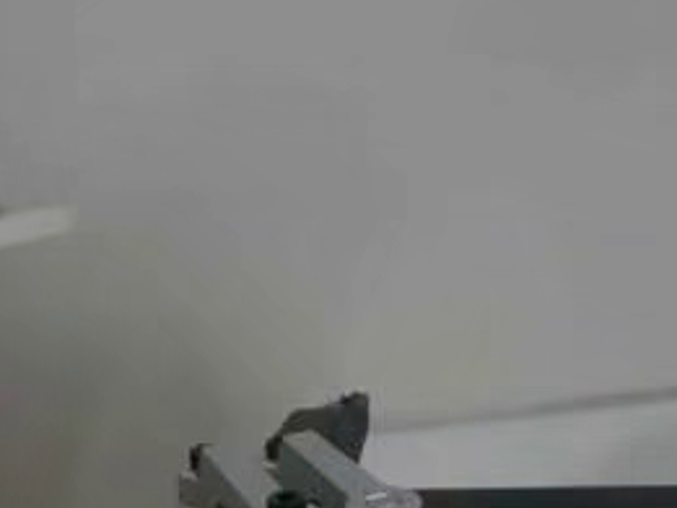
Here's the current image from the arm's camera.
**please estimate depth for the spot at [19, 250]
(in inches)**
around 29.1 in

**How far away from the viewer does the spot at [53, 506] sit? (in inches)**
around 30.3 in

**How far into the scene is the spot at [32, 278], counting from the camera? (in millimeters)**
around 742 mm

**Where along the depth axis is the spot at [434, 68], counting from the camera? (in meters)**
around 0.633 m

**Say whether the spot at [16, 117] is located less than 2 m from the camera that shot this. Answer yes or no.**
yes

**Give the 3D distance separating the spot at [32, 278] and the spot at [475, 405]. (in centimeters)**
around 37.1 cm

